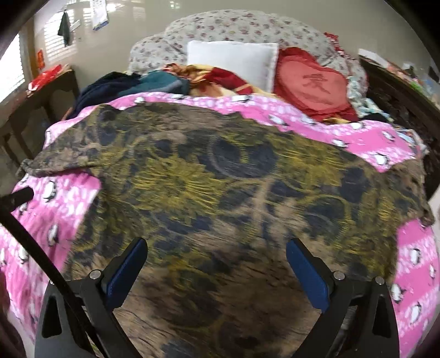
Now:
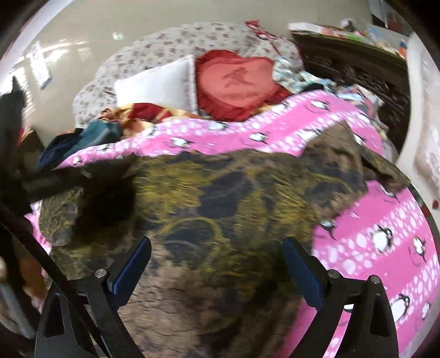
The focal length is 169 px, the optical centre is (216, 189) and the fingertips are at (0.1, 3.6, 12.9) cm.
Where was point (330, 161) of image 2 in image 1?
[407, 184]
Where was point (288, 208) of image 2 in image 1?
[385, 209]
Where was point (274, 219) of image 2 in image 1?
[377, 215]
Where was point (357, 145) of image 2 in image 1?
[420, 179]
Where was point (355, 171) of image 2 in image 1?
[419, 198]
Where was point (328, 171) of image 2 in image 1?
[404, 191]
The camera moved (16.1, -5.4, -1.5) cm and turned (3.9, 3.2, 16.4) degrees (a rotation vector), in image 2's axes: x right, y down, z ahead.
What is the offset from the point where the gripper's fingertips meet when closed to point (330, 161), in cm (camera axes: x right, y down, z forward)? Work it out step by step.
Same point in image 1: (407, 184)
Lens distortion: too large to triangulate
Depth ≈ 17.9 cm
Right of the camera ≈ 14.7 cm
Down from the camera ≈ -3.6 cm
From the fingertips = (right, down, depth) - fingertips = (14.7, -3.6, 17.9) - (0.1, 3.6, 12.9) = (14.6, -7.2, 5.0) cm
Is that point where the fingertips would close? no
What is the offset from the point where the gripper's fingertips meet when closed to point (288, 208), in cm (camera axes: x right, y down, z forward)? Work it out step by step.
Same point in image 1: (385, 209)
Lens distortion: too large to triangulate
Depth ≈ 18.2 cm
Right of the camera ≈ 8.3 cm
Down from the camera ≈ 2.3 cm
From the fingertips = (right, down, depth) - fingertips = (8.3, 2.3, 18.2) - (0.1, 3.6, 12.9) = (8.2, -1.3, 5.3) cm
Is that point where the fingertips would close? no
